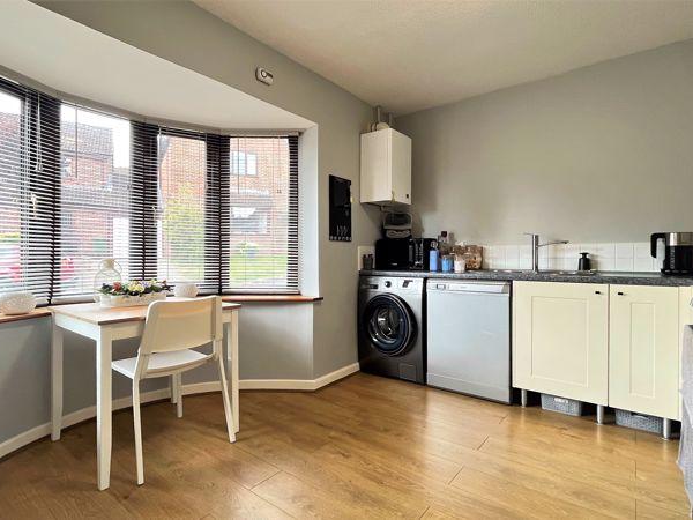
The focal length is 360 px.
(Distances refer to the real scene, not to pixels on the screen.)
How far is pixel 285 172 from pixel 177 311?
1.67 metres

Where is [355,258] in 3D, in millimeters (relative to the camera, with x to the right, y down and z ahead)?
(71, -17, 3357)

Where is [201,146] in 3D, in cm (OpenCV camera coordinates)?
(-119, -93, 292)

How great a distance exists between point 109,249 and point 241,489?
1.88 meters

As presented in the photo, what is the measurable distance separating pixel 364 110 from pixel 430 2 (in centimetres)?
141

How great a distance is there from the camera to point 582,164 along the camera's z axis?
2.92 m

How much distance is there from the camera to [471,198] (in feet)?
11.2

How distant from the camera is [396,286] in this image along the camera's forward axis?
3.12 meters

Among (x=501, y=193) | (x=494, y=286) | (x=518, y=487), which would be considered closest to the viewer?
(x=518, y=487)

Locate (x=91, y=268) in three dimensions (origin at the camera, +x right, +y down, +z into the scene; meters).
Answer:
(-1.76, 0.06, 2.43)

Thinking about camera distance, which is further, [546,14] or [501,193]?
[501,193]

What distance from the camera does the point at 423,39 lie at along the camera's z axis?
2456mm

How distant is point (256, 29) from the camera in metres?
2.30

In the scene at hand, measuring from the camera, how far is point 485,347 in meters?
2.67

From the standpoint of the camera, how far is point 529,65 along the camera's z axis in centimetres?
283

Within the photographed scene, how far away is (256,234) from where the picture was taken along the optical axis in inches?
120

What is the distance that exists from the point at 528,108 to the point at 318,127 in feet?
5.87

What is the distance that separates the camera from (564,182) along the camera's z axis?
299 centimetres

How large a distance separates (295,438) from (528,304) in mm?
1754

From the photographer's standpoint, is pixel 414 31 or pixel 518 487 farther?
pixel 414 31

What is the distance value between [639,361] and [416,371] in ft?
4.69

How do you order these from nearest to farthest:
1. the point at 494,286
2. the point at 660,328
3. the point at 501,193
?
the point at 660,328
the point at 494,286
the point at 501,193

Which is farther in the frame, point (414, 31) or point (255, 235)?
point (255, 235)
